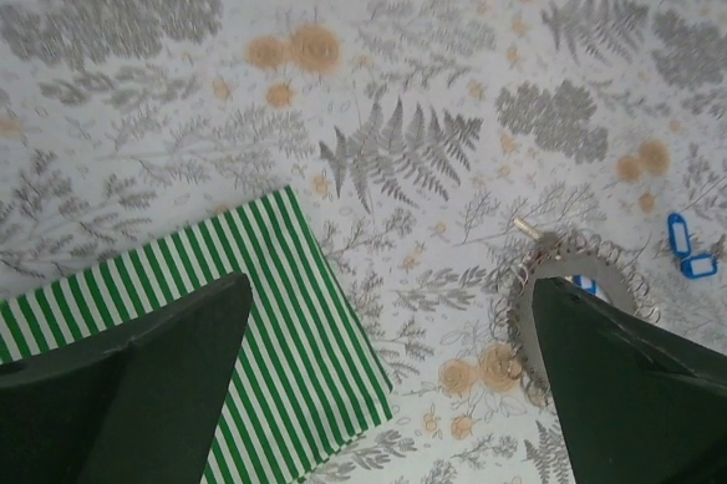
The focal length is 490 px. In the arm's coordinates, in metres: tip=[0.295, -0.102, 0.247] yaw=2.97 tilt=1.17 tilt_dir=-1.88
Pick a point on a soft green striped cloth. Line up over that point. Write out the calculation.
Soft green striped cloth: pixel (311, 386)
Where the gripper would land: (296, 329)
Gap right in the image ≈ 0.013 m
Gap up in the image ≈ -0.040 m
Image right, in the arm's axes = (cos(yaw), sin(yaw)) = (cos(2.97), sin(2.97)) = (-0.985, 0.171)
Image up, in the arm's axes = (-sin(yaw), cos(yaw)) = (-0.171, -0.985)
Move = gap right × image right + gap up × image up = 0.013 × (-0.985, 0.171) + (-0.040) × (-0.171, -0.985) = (-0.006, 0.042) m
Goal = tip + move = (0.295, -0.102) + (-0.006, 0.042) = (0.289, -0.060) m
Length of the move = √((-0.006)² + 0.042²) = 0.042 m
Lined up before moving (within 0.02 m)? 0.042 ≥ 0.02, so no
